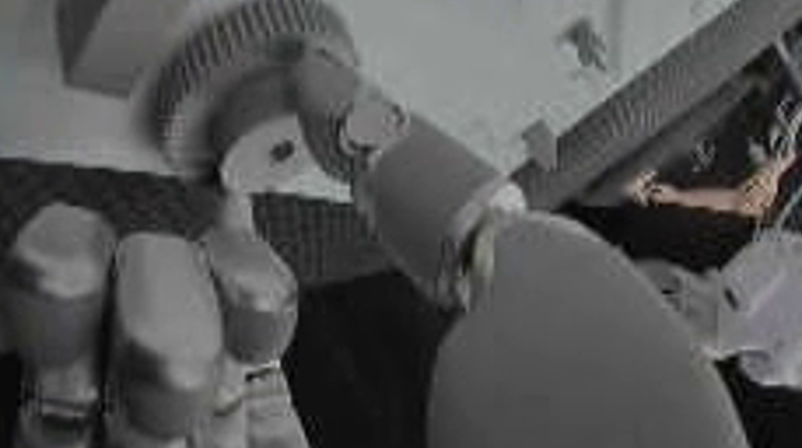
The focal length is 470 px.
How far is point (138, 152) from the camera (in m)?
0.14
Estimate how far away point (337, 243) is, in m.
0.32
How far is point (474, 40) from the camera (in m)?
0.17
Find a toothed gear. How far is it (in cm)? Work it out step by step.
Location: (264, 33)
Endpoints: (157, 138), (328, 4)
Span in pixels = sqrt((328 - 157)**2 + (138 - 4)**2) = 217 px
True span ~ 5.2 cm
Depth = focal length * true span / span in pixels = 470 * 5.2 / 217 = 11.3 cm
